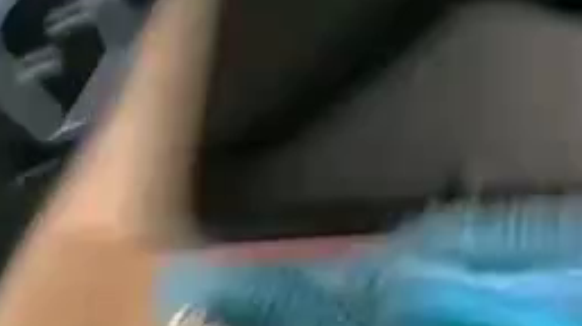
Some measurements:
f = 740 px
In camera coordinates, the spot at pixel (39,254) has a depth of 9.2 in.
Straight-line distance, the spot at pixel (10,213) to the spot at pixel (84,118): 1.4 in.
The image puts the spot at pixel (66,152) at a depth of 9.7 in.
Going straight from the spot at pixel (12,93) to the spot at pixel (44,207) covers 1.4 in.
